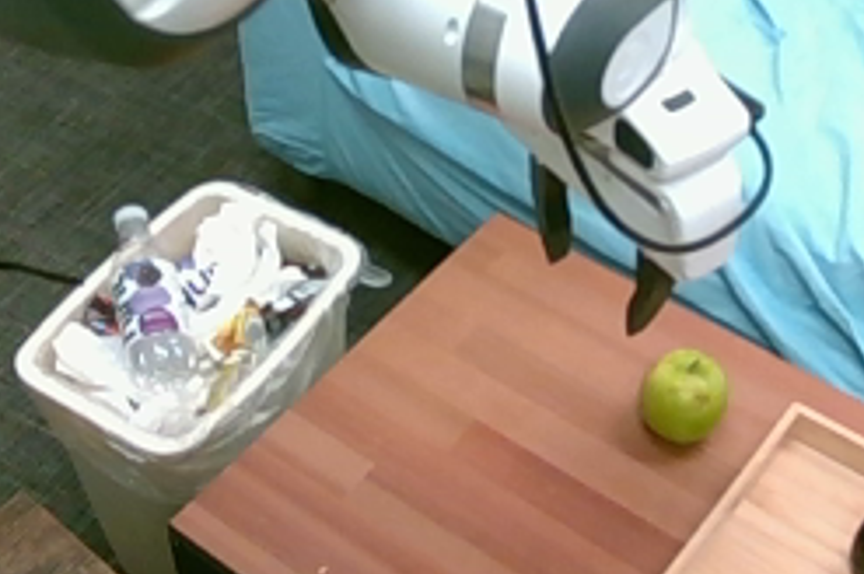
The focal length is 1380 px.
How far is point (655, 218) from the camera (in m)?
0.824
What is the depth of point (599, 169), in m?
0.856
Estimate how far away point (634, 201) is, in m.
0.836
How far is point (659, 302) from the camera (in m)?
0.907
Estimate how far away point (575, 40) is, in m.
0.667
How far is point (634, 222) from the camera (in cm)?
84.6
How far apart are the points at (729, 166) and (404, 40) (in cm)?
21.0
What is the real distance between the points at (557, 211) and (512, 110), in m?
0.248
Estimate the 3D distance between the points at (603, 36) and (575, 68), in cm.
2.0
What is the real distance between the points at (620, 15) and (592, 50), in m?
0.022
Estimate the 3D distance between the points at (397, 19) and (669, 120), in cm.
17.0
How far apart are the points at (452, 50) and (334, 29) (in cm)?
7.6
